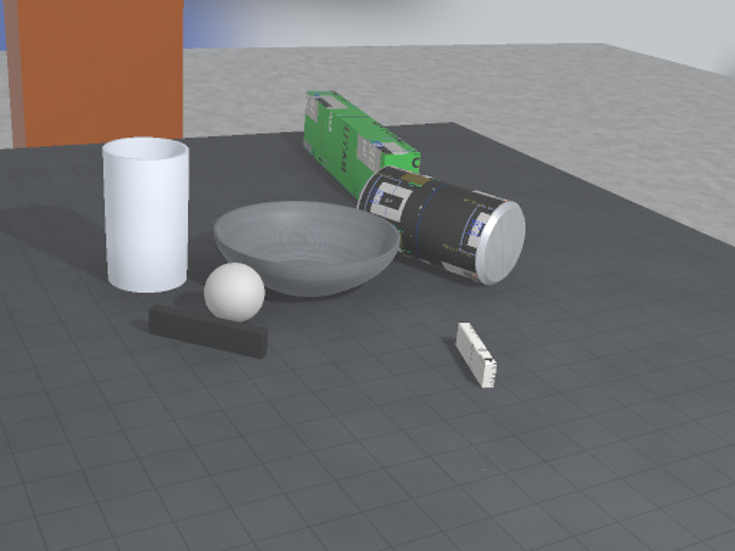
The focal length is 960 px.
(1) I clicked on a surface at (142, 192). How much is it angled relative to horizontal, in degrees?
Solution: 90
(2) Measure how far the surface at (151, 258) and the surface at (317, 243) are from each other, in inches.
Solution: 5.7
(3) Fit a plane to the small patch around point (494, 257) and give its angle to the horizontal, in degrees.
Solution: 90
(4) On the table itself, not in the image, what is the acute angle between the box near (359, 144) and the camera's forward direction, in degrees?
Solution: 22
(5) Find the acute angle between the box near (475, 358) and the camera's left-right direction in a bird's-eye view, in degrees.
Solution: 78
